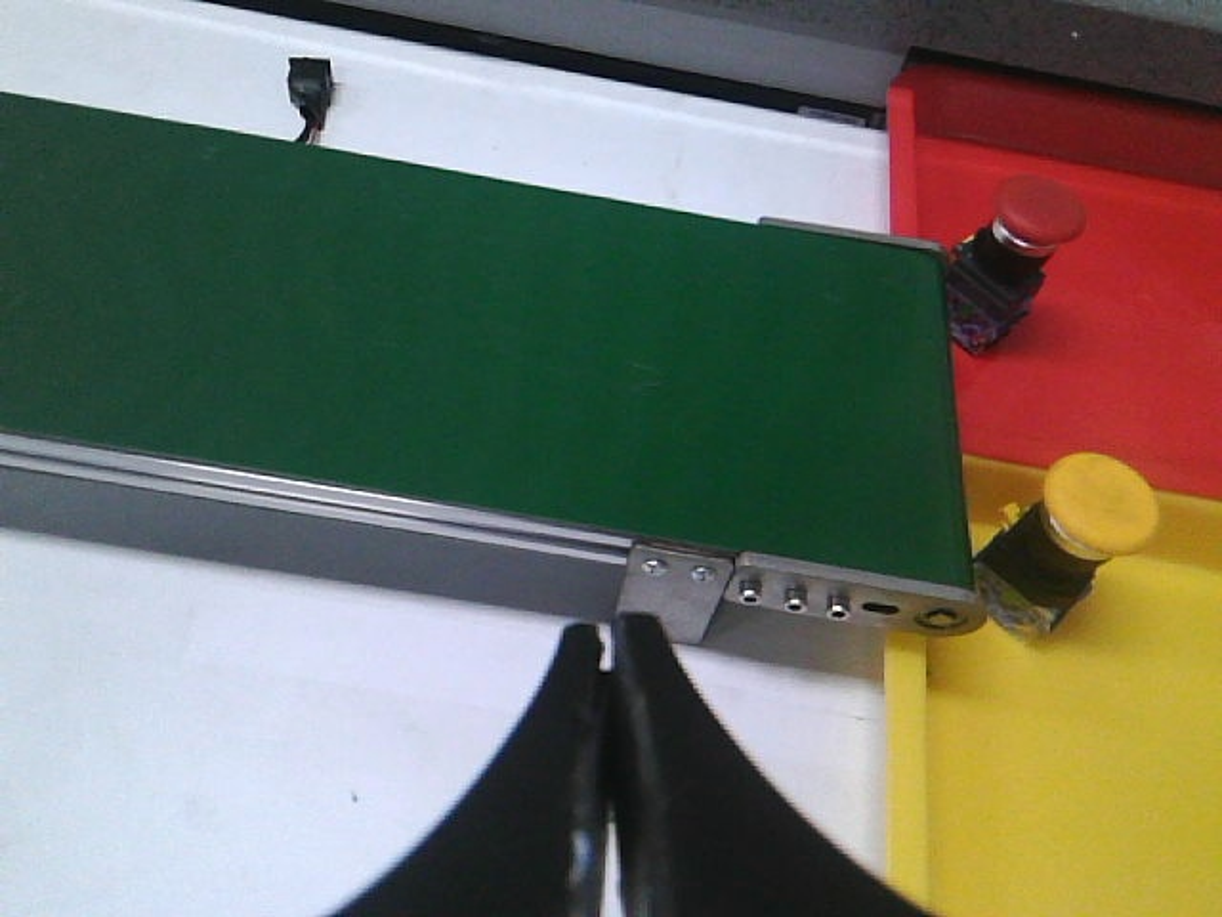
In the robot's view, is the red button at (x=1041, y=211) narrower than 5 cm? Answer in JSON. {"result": true}
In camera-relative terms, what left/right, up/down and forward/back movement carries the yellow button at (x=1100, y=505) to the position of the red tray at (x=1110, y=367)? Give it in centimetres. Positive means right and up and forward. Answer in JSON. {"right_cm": 7.6, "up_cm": 5.4, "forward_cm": 13.6}
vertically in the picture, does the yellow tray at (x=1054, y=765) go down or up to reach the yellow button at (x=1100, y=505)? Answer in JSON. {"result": "up"}
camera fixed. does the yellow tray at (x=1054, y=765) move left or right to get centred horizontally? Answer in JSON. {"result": "left"}
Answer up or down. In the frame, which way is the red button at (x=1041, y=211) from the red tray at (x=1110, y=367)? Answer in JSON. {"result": "up"}
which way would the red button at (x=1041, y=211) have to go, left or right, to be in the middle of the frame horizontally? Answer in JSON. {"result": "left"}
